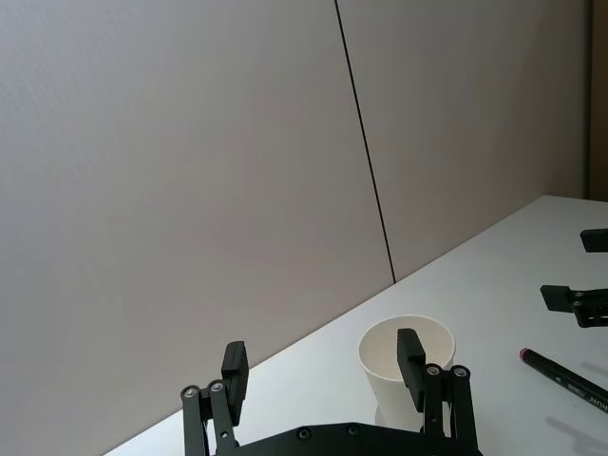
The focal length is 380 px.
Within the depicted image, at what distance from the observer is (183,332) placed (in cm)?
49.0

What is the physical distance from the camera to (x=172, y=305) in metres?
0.48

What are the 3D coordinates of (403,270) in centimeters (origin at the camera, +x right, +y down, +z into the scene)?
(17.1, 8.4, 65.7)

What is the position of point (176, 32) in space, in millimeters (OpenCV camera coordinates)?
(-146, -215, 420)

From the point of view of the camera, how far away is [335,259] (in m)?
0.59

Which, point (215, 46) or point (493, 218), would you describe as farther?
point (493, 218)

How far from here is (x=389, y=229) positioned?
0.62 meters

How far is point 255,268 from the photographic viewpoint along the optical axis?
1.717 feet

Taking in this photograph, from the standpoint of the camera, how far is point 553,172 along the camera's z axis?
81.5cm

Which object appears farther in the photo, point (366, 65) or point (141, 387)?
point (366, 65)

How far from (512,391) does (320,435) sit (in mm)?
370

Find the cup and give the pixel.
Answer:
[380, 371]

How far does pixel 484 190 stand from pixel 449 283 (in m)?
0.22

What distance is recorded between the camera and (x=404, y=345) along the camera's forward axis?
172 mm

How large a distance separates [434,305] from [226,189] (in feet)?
1.15

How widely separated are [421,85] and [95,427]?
0.66m

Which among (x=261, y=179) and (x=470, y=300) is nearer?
(x=261, y=179)

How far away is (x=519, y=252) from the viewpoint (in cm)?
64.2
